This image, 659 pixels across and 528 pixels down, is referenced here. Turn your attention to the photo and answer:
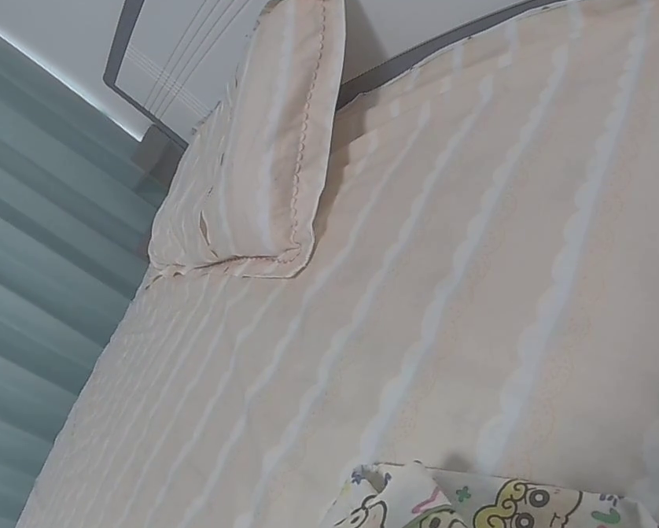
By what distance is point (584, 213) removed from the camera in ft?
0.790

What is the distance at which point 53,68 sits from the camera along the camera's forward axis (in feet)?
4.202

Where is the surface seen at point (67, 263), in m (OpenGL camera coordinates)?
(-0.938, 0.047, -1.333)

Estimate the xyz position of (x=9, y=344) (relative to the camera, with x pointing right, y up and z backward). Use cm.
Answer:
(-111.4, -21.2, -117.4)

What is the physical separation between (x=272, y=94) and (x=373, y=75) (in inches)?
7.94

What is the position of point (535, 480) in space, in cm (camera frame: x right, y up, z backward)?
(9.7, -9.4, -15.7)

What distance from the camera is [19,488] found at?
43.96 inches

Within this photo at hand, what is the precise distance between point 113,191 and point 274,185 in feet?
4.106

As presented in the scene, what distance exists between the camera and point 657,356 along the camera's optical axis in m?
0.156

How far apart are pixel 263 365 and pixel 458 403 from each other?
218 millimetres

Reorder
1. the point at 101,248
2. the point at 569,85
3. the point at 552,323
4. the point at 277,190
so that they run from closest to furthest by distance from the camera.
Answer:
the point at 552,323, the point at 569,85, the point at 277,190, the point at 101,248

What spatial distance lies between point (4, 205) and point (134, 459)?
4.047ft

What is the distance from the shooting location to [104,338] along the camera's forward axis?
1.385 m

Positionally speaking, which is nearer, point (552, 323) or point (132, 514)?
point (552, 323)

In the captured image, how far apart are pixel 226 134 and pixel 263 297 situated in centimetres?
34.2

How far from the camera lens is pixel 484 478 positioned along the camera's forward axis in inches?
6.69

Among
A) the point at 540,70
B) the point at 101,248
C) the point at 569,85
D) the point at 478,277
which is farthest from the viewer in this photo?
the point at 101,248

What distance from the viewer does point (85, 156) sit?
1.417m

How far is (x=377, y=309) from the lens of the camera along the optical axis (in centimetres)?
31.8

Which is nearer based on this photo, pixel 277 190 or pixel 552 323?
pixel 552 323

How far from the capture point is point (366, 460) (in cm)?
22.8

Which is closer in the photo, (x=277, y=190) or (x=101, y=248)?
(x=277, y=190)

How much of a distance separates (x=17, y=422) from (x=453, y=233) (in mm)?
1573
